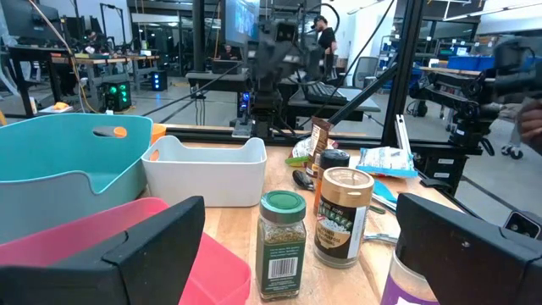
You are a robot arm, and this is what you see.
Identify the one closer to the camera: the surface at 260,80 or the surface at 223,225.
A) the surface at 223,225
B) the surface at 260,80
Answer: A)
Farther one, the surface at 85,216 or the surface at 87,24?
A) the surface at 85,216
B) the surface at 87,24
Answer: B)
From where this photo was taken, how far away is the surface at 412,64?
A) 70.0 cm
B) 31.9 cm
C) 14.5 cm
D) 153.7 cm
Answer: A)
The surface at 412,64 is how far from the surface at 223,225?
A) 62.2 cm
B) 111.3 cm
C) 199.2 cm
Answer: A)
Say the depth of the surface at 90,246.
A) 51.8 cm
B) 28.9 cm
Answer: B)
